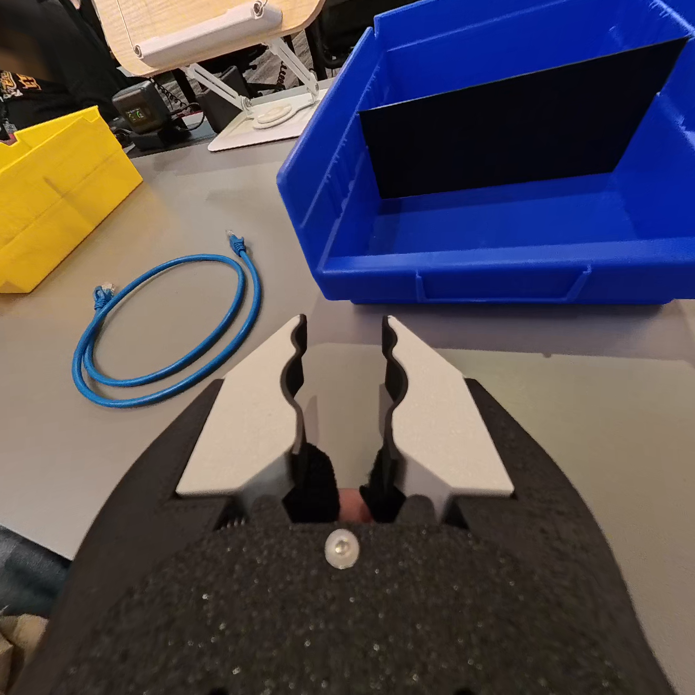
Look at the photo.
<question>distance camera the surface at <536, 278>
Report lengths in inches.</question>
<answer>5.7</answer>
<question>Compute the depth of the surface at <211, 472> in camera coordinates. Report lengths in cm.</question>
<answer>6.6</answer>
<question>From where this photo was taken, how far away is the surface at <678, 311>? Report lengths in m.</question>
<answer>0.161</answer>
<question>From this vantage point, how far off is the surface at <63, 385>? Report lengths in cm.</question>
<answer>26.1</answer>
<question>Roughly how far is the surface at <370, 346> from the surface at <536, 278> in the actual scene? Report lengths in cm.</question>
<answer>10.1</answer>
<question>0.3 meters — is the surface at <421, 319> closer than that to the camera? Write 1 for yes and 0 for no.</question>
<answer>1</answer>
